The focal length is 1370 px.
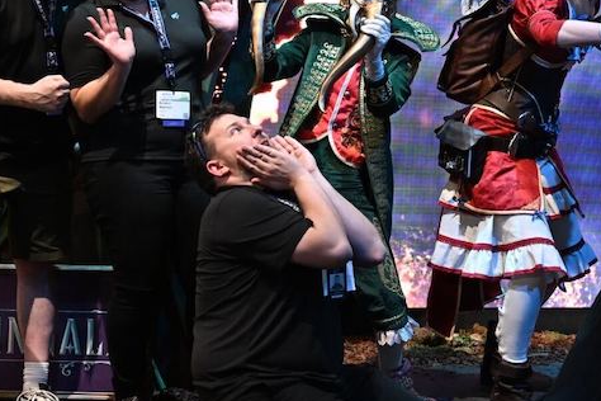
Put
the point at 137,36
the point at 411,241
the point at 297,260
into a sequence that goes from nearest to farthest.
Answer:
1. the point at 297,260
2. the point at 137,36
3. the point at 411,241

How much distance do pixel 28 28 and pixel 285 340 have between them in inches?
58.3

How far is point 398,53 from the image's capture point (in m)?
4.82

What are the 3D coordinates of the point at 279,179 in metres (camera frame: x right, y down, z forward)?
(-0.06, -0.06, 3.77)

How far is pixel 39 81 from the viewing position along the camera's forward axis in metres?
4.36

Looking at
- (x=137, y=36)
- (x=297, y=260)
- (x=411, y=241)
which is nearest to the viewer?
(x=297, y=260)

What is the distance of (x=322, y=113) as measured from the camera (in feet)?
15.7

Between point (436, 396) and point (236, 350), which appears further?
point (436, 396)

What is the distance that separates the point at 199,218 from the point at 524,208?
3.56ft

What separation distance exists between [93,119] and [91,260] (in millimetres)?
800

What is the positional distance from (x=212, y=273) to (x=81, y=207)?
1.43 metres

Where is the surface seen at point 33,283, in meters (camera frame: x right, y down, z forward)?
(-0.88, 0.27, 4.69)

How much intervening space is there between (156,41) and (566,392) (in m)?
1.74

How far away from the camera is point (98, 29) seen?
173 inches

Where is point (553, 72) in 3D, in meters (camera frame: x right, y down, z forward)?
(0.88, -0.45, 4.73)

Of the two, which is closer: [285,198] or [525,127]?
[285,198]

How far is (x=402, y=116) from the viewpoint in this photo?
5913 millimetres

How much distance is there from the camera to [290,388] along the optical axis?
370 centimetres

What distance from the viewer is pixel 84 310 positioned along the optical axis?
4.92 metres

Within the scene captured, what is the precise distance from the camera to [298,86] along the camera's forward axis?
4821 mm

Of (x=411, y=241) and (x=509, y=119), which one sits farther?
(x=411, y=241)

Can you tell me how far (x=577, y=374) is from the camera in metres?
4.28

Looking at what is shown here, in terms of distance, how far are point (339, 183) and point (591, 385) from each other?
111 cm
